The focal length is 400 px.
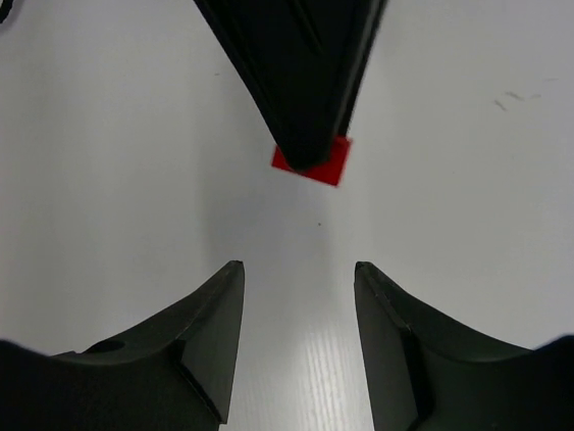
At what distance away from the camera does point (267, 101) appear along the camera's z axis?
0.395ft

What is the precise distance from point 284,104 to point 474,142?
291 millimetres

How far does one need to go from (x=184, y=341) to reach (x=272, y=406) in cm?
28.2

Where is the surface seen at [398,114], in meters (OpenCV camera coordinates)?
(0.101, -0.091, 0.358)

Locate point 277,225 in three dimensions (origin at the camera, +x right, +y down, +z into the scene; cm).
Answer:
(-0.8, 0.8, 34.7)

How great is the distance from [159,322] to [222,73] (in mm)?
313

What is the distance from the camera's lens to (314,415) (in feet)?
1.072

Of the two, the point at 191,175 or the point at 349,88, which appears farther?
the point at 191,175

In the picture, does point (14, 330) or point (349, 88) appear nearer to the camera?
point (349, 88)

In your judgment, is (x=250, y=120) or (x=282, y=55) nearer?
(x=282, y=55)

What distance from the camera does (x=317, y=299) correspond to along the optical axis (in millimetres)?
338

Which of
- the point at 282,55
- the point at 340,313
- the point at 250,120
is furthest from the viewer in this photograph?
the point at 250,120

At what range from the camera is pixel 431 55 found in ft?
1.197

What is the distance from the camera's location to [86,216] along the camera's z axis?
0.350 metres

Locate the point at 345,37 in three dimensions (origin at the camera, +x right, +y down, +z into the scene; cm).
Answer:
(1.6, -4.9, 10.9)

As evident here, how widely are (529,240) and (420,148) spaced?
0.411 feet

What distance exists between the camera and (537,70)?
1.187 ft

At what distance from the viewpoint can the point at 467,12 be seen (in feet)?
1.214

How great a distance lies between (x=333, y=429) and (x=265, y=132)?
257 mm

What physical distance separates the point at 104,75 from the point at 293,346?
0.291 metres

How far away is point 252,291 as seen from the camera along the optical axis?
13.38 inches

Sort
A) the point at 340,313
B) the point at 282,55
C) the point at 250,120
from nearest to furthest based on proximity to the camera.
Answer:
the point at 282,55 < the point at 340,313 < the point at 250,120

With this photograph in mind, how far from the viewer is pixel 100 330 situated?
33.7 cm
